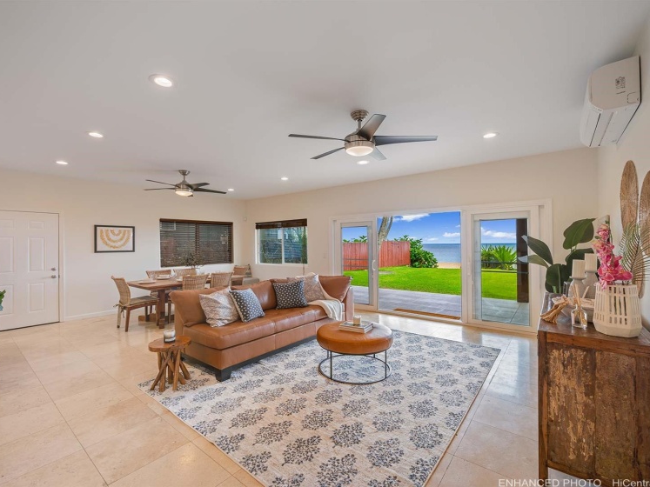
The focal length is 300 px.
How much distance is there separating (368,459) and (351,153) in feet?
8.13

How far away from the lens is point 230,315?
3.54 m

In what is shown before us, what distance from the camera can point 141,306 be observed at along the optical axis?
5167 mm

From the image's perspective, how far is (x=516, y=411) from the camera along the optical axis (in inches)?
100

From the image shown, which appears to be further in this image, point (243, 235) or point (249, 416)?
point (243, 235)

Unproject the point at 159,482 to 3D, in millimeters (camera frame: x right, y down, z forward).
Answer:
(-1013, 1458, 1794)

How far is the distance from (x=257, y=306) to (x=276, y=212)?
4594mm

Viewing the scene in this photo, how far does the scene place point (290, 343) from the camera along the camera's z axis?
3.88 meters

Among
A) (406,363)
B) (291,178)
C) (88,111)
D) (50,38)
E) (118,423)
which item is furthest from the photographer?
(291,178)

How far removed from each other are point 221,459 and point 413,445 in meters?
1.34

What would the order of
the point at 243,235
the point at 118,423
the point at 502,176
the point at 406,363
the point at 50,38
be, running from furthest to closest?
the point at 243,235 > the point at 502,176 > the point at 406,363 > the point at 118,423 > the point at 50,38

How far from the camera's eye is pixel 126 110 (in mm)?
2819

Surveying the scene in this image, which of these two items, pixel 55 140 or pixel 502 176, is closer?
pixel 55 140

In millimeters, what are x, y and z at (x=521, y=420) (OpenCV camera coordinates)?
(1585, 1429, 2426)

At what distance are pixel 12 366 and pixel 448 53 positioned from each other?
221 inches

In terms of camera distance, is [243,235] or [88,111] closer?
[88,111]

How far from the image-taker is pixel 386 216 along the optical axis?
5.97 meters

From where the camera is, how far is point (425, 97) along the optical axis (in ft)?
8.84

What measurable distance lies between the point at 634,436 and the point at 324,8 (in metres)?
2.75

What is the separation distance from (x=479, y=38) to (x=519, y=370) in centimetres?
333

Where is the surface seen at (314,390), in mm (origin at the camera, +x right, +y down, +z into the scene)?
(-106, 1444, 2906)

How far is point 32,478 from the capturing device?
1.83 metres

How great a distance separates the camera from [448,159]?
4697 millimetres
